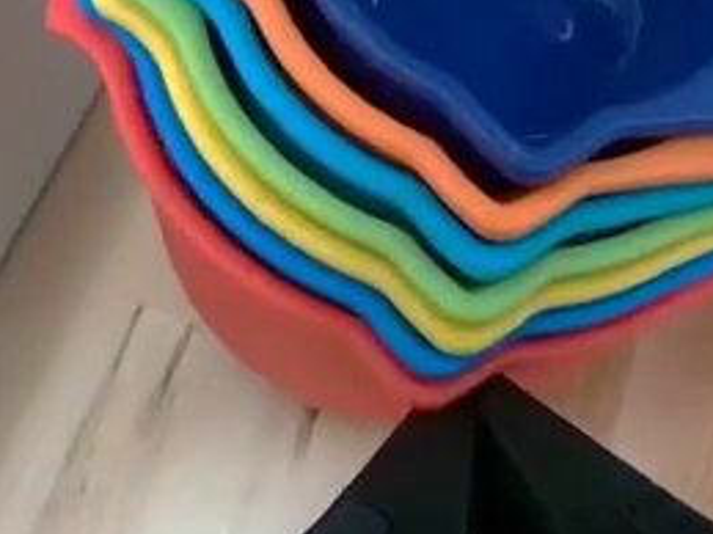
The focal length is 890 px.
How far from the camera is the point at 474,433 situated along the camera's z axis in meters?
0.088

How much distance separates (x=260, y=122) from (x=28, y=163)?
0.277 feet

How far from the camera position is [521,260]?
0.091 m

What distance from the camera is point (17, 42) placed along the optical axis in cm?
14.4

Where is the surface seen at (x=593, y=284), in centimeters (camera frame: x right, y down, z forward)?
(2.6, 0.2, 9.8)

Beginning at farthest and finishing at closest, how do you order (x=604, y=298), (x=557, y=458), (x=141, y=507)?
1. (x=141, y=507)
2. (x=604, y=298)
3. (x=557, y=458)

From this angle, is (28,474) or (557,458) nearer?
(557,458)

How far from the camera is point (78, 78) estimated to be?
0.168 metres

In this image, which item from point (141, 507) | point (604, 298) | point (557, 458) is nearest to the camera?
point (557, 458)

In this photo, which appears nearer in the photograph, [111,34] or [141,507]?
[111,34]

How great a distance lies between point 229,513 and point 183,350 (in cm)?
3.0

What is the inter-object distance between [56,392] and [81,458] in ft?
0.042

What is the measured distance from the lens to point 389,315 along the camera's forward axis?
3.66 inches

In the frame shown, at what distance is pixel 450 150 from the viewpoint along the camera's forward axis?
0.088 m

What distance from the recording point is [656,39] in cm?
10.4

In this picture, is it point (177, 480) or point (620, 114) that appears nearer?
point (620, 114)

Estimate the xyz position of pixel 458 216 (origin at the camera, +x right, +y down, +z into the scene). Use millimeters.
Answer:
(10, -5, 89)

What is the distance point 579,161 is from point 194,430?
0.091 meters

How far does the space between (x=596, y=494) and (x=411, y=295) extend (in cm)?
2.8

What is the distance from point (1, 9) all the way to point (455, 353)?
0.300ft

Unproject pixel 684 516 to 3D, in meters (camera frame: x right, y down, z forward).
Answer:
(0.025, 0.019, 0.069)

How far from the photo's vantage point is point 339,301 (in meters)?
0.092

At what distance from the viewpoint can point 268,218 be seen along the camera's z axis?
0.297 feet
